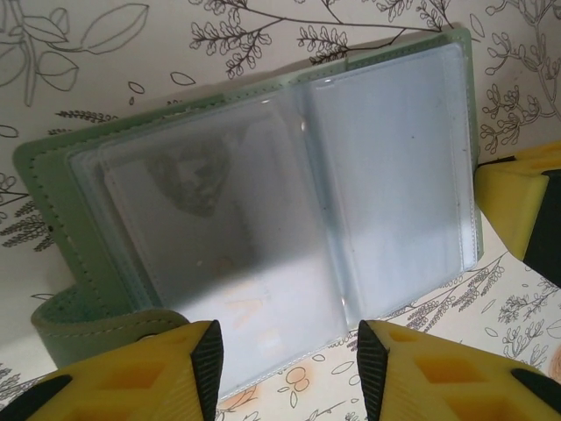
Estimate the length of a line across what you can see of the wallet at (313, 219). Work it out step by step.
Physical size ≈ 14.9 cm
Edge pixels: (75, 283), (472, 177)
Apparent size = √((472 − 75)² + (283 − 177)²) = 411 px
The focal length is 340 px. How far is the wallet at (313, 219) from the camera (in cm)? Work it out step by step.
Distance from the camera = focal length × physical size ÷ apparent size = 340 × 14.9 ÷ 411 = 12.3 cm
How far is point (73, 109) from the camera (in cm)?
9.2
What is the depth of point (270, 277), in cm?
11.7
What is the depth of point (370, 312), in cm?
13.9
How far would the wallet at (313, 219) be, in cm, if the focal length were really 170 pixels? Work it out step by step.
Distance from the camera = focal length × physical size ÷ apparent size = 170 × 14.9 ÷ 411 = 6.2 cm
